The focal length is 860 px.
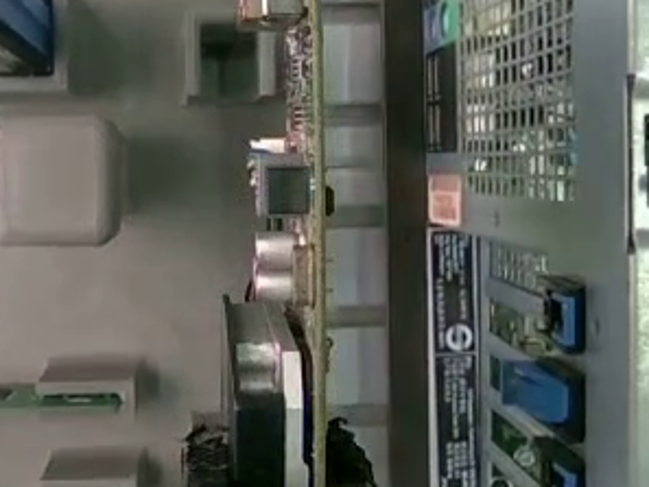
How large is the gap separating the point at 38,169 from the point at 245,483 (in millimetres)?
90

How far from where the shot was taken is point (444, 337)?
0.33m

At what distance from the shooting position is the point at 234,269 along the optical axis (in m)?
0.33

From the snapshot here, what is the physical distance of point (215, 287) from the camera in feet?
1.09

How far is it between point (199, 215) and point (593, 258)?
0.17 metres

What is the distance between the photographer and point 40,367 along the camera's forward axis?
1.067ft

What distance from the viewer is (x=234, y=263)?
33.4 cm

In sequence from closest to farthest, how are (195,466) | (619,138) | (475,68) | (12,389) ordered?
(195,466) → (619,138) → (475,68) → (12,389)

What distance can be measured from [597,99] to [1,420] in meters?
0.25

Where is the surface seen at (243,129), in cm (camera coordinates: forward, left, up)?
(33.0, 3.1, 4.4)

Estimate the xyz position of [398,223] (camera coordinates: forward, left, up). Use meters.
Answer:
(0.330, -0.027, 0.008)

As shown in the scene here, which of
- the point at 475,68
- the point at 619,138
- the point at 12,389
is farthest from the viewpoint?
the point at 12,389

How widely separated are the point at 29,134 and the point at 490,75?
140 millimetres

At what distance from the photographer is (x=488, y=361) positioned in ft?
1.09

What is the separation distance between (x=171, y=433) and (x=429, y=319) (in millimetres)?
109

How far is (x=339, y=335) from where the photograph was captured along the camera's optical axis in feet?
1.14

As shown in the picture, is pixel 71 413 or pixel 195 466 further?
pixel 71 413

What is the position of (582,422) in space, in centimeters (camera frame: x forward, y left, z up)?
(20.4, -5.8, -4.1)

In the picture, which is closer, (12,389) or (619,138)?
(619,138)

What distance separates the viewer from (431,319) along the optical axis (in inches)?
13.09

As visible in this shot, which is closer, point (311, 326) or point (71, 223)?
point (311, 326)

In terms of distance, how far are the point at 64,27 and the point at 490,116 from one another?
142 mm

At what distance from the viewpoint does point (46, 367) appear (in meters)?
0.33
